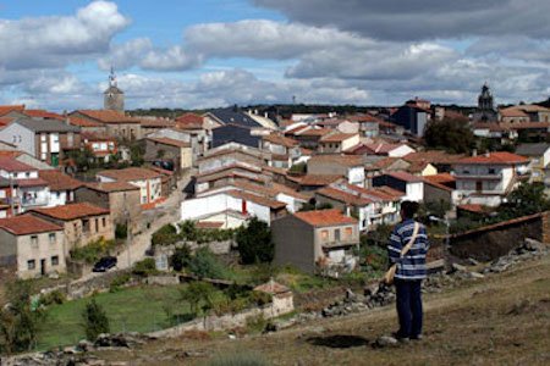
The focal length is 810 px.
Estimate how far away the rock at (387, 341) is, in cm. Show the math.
Edges: (373, 343), (398, 341)
True span ≈ 33.0 cm
Span in the image = √((398 − 373)² + (343 − 341)²) = 25 px
Distance from the camera = focal length × true span ÷ span in the image = 810 × 33.0 ÷ 25 = 1069.2 cm
